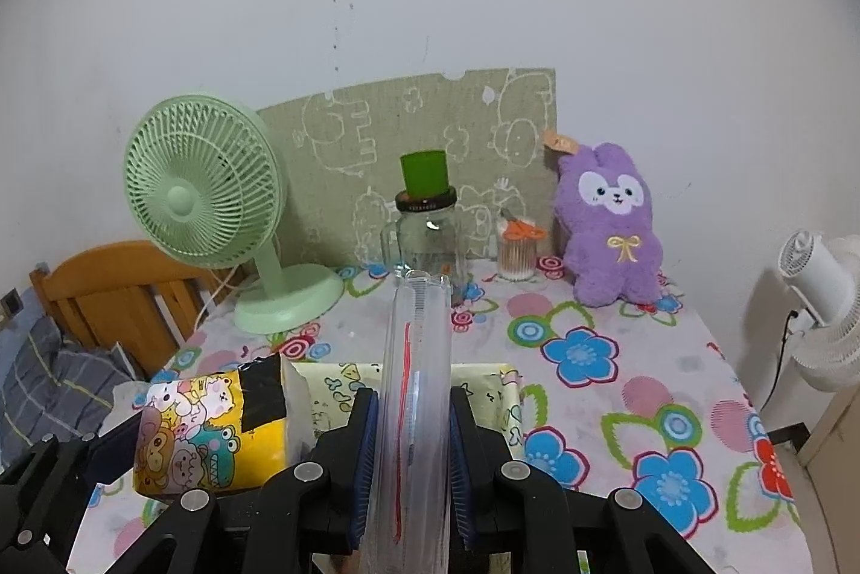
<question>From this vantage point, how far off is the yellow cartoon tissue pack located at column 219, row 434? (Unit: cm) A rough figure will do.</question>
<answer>Roughly 11 cm.</answer>
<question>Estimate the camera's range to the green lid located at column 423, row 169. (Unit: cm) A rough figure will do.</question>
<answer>The camera is 38 cm from the green lid located at column 423, row 169.</answer>
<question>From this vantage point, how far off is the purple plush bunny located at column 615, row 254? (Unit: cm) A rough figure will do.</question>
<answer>It's about 38 cm away.</answer>
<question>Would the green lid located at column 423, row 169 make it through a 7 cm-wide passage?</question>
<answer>Yes</answer>
